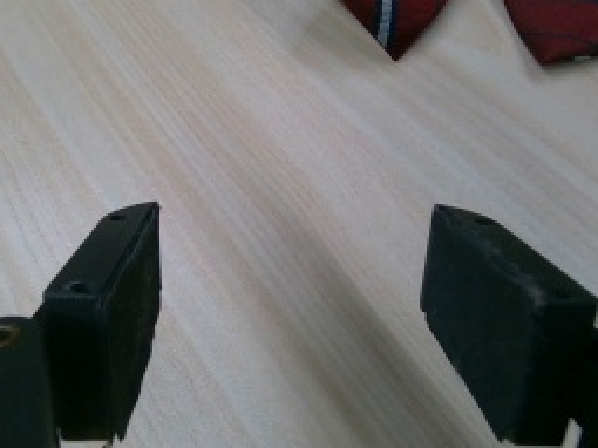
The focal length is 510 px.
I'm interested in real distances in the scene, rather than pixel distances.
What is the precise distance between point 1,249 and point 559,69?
0.623 ft

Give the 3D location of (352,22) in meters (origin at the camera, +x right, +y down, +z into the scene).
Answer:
(0.018, -0.069, 0.175)

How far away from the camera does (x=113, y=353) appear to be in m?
0.071

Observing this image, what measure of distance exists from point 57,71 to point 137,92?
3.6 centimetres

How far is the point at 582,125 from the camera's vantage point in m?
0.157

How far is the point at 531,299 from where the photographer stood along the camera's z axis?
0.235ft

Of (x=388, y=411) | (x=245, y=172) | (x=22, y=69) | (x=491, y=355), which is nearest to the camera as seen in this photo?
(x=491, y=355)

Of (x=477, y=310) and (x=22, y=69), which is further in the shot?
(x=22, y=69)

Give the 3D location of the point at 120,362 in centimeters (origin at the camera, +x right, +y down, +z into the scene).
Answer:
(-2.7, 2.1, 7.5)

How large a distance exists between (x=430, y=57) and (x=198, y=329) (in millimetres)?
113

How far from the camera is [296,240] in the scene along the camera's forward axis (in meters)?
0.156

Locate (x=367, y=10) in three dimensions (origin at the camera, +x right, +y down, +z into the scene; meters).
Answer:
(0.021, -0.066, 0.158)

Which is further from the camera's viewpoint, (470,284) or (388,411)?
(388,411)

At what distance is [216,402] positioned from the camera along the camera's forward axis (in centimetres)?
14.6

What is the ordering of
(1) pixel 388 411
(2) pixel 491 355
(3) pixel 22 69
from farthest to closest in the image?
(3) pixel 22 69
(1) pixel 388 411
(2) pixel 491 355

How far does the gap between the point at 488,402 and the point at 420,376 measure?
6.2cm

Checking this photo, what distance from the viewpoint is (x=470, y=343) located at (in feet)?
0.288

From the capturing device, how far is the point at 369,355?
0.146 meters

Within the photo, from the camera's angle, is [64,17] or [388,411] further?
[64,17]

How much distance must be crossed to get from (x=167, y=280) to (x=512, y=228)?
0.102 m

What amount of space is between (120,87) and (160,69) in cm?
1.6

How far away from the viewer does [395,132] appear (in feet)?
0.532

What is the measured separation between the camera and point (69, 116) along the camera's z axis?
0.177 meters
